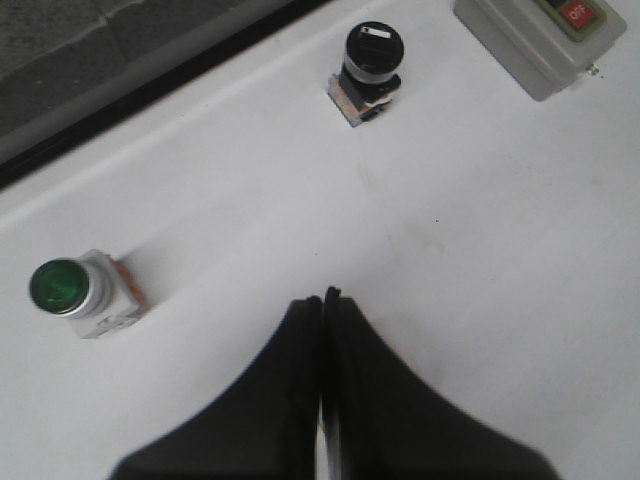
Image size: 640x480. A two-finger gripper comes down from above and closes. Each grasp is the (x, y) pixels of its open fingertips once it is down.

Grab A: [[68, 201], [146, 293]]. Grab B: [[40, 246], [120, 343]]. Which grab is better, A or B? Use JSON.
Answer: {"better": "B", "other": "slips"}

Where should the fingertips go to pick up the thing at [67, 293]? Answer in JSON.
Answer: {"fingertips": [[34, 321], [129, 263]]}

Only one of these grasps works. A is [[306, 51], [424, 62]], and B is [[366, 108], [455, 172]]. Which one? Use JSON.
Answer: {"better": "A", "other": "finger_hits_object"}

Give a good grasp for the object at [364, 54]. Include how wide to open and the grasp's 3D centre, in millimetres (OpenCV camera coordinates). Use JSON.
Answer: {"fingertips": [[322, 59], [415, 93]], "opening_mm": 62, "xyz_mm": [30, -89, 309]}

